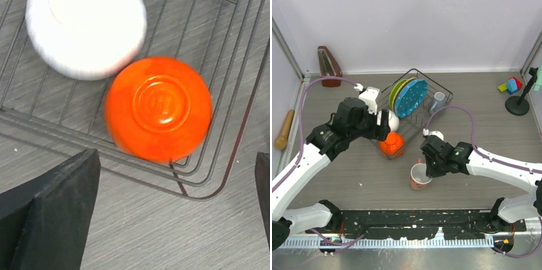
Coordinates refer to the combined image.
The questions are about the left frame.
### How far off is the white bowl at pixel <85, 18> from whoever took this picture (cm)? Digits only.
29.5

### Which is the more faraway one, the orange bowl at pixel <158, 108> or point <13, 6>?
point <13, 6>

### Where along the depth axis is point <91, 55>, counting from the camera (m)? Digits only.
0.314

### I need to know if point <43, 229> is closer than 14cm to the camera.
Yes

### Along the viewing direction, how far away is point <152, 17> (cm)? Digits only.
38.4

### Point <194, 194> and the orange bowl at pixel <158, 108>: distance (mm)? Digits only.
128

